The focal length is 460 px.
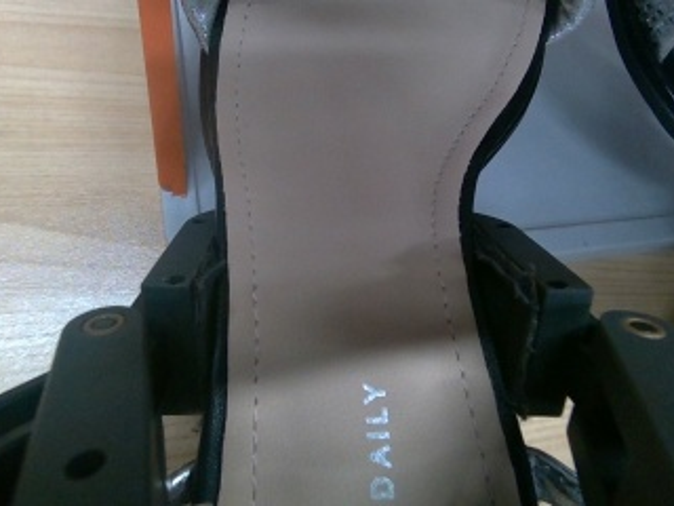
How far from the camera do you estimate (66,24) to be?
0.469 feet

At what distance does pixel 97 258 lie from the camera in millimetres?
123

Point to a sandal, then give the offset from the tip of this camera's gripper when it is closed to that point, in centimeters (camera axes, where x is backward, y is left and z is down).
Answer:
(346, 211), offset (2.5, -0.2, -0.3)

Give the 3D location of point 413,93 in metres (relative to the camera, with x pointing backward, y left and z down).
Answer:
(-0.091, -0.015, -0.031)

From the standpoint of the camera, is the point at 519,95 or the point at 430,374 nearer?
the point at 430,374

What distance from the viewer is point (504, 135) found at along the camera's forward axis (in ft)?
0.312

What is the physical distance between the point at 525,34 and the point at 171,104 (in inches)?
3.25

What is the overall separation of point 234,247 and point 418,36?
0.189 feet

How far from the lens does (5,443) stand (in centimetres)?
6.0

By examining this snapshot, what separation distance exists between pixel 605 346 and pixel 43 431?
0.250 feet

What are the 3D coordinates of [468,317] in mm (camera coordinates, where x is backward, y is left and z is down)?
(-78, -22, 11)

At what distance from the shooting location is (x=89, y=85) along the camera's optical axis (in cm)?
13.9

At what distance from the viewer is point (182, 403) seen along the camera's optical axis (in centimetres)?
7.7

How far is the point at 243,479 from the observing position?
0.212 ft

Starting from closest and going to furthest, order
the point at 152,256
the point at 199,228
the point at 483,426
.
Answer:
the point at 483,426 → the point at 199,228 → the point at 152,256

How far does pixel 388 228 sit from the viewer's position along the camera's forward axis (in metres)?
0.083

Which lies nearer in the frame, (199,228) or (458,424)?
(458,424)

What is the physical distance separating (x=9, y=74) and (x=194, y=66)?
0.055m
